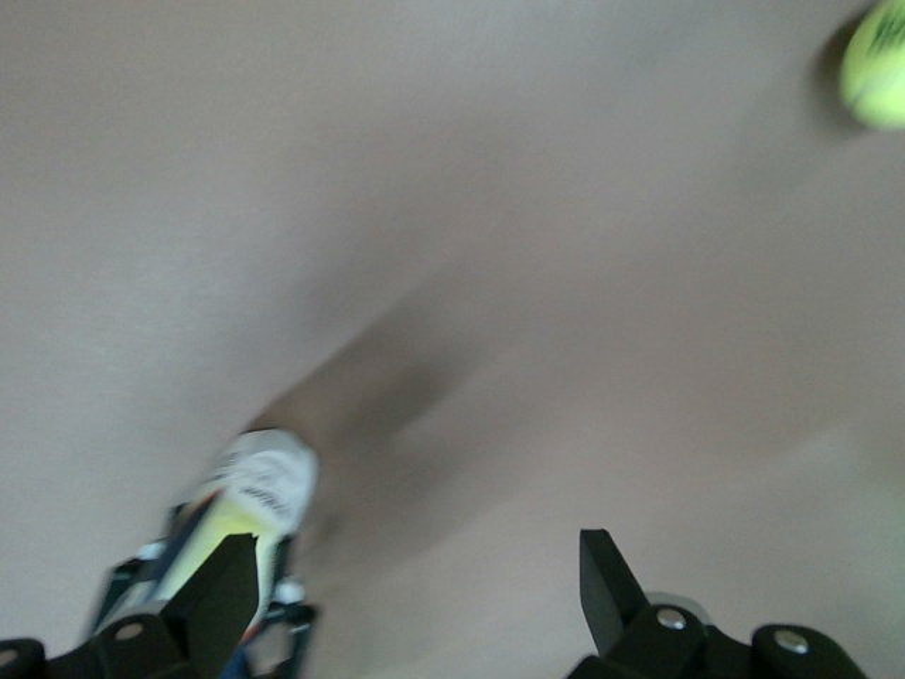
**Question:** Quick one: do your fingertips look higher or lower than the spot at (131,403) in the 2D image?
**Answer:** Lower.

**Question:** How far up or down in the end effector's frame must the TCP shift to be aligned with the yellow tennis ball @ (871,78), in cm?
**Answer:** 18.4 cm up.

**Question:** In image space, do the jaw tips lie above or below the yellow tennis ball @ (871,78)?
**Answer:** Below.

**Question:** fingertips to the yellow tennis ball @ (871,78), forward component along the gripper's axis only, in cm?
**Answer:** 14.4 cm.

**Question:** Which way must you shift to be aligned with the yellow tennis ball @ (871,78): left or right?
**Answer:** Right.

